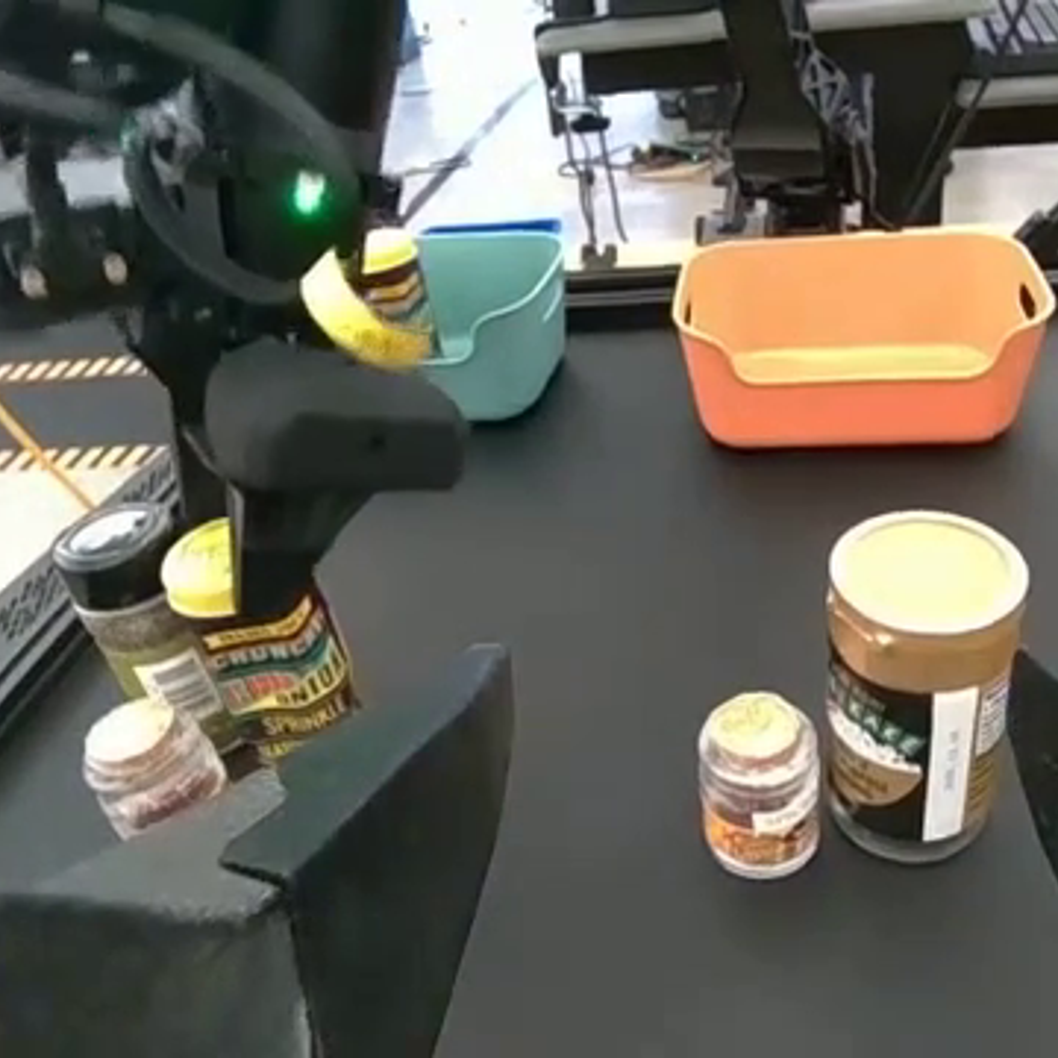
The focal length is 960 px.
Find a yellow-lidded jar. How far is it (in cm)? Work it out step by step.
Location: (283, 659)
Opposite edges: (210, 658), (321, 598)
Size in pixels = sqrt((321 - 210)^2 + (658 - 598)^2) = 126 px
Real size: about 4.4 cm
Depth = focal length * real size / size in pixels = 960 * 4.4 / 126 = 33.5 cm
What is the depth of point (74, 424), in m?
2.530
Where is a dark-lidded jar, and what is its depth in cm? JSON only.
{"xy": [107, 553], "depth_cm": 34.9}
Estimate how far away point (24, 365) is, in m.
2.860
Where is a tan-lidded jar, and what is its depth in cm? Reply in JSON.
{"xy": [930, 574], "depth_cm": 29.0}
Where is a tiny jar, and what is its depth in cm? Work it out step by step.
Location: (759, 762)
Opposite edges: (759, 692), (759, 877)
Size in pixels = 877 - 692 = 185 px
Real size: about 6.5 cm
Depth = focal length * real size / size in pixels = 960 * 6.5 / 185 = 33.7 cm
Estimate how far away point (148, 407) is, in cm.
256.9
